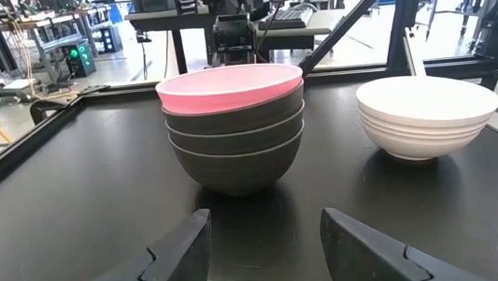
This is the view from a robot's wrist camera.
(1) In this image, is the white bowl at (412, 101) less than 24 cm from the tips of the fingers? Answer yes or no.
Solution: No.
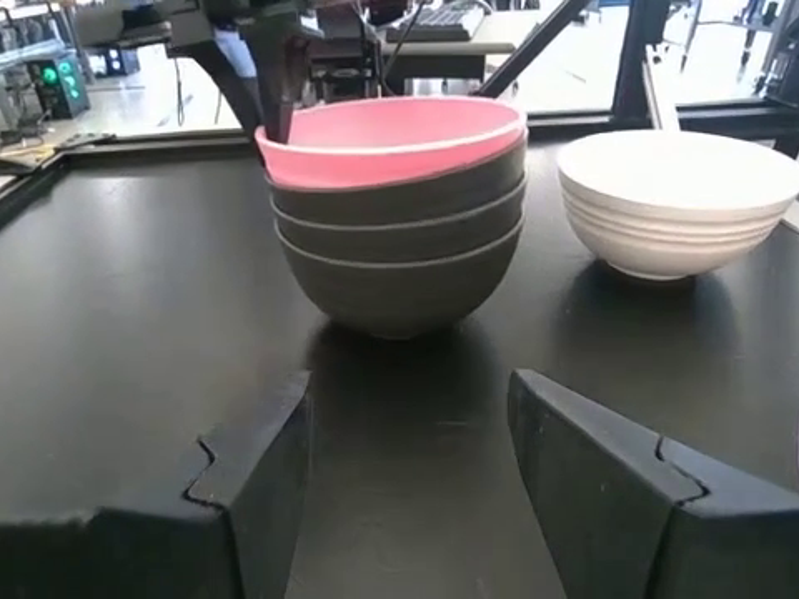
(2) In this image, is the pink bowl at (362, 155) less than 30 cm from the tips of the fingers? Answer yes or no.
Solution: Yes.
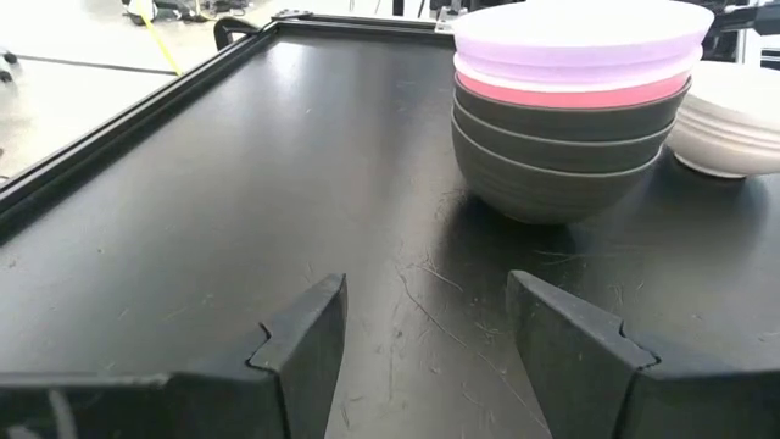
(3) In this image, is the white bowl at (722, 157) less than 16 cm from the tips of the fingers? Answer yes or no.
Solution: No.
